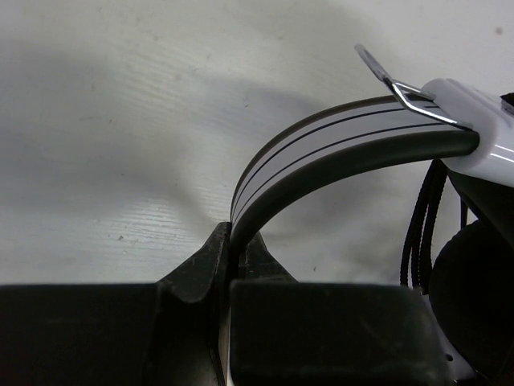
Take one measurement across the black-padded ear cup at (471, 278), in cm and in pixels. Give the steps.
True size: about 7.3 cm
Edges: (471, 224), (471, 363)
Size in the image = 363 - 224 = 139 px
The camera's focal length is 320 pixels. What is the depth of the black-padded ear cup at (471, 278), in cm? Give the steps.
Depth = focal length * true size / size in the image = 320 * 7.3 / 139 = 16.8 cm
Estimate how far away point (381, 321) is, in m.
0.031
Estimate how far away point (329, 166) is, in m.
0.088
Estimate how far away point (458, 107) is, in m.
0.085
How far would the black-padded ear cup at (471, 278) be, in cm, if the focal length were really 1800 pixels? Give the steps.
Depth = focal length * true size / size in the image = 1800 * 7.3 / 139 = 94.5 cm
